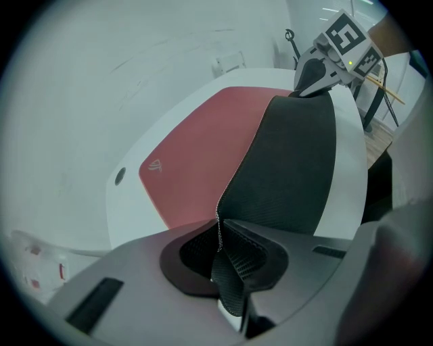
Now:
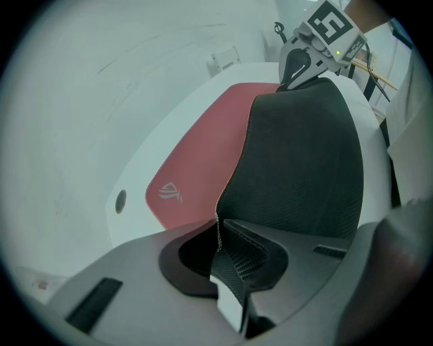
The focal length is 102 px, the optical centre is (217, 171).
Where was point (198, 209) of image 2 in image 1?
[169, 176]
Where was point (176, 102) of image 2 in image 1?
[179, 100]
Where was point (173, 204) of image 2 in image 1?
[155, 173]
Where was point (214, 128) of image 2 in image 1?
[196, 122]
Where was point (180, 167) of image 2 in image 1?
[166, 149]
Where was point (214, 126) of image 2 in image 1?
[197, 120]
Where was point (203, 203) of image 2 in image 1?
[173, 172]
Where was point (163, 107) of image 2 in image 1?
[167, 103]
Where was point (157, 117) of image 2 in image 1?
[161, 112]
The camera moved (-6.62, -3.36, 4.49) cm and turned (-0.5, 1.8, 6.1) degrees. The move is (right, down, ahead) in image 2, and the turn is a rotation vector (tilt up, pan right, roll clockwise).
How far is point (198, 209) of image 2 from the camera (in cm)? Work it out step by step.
In image 1: (169, 176)
Lens distortion: small
Corrected for the turn = (169, 176) rotated by (0.5, -1.8, -6.1) degrees = (166, 180)
Shift in x = 166 - 198 = -32 px
Pixels from centre = 166 - 217 = -51 px
Depth = (focal length * move right - pixels from centre * move ahead) / shift = (102 * (-6.62) - (-51) * 4.49) / (-32) = (-675.24 - (-228.99)) / (-32) = -446.25 / (-32) = 13.9 cm
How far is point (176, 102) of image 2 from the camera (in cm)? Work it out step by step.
In image 1: (179, 100)
Lens distortion: too large to triangulate
Estimated depth ≈ 45.1 cm
